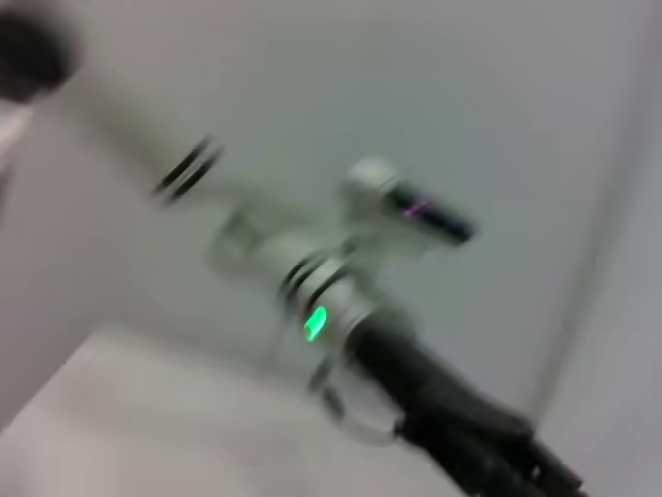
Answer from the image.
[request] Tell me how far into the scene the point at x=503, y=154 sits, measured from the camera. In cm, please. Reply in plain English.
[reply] The point at x=503, y=154 sits about 73.9 cm away.
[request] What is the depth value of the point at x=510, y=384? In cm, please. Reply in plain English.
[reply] Its depth is about 77.8 cm.
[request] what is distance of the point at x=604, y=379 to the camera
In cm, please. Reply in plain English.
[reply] It's roughly 65.6 cm from the lens.
